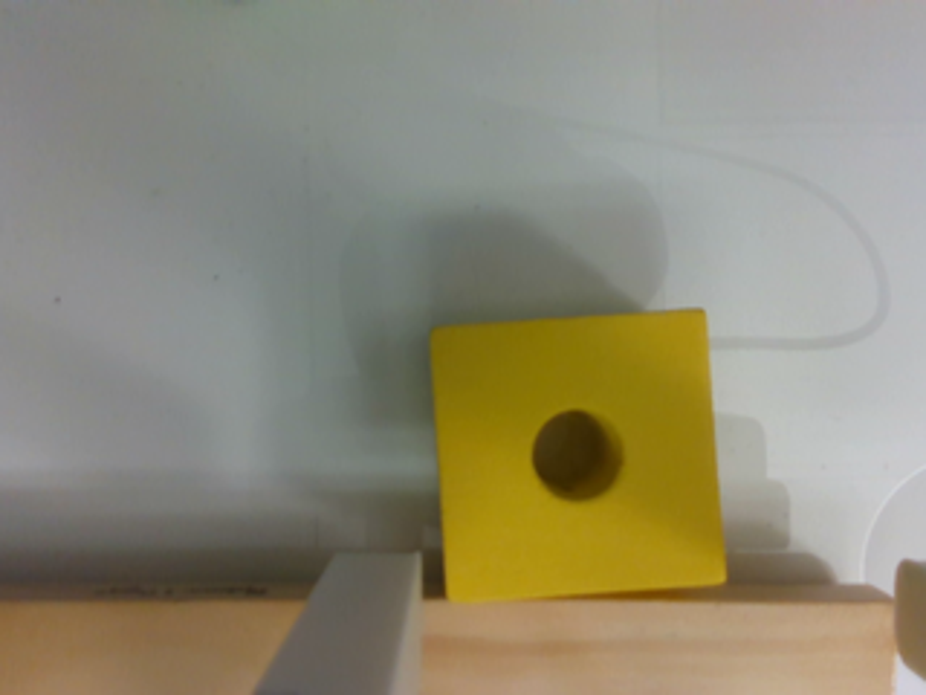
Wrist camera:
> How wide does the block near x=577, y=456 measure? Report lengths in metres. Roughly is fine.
My estimate is 0.05 metres.
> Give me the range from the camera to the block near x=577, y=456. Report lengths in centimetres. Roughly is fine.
I'd say 18 centimetres.
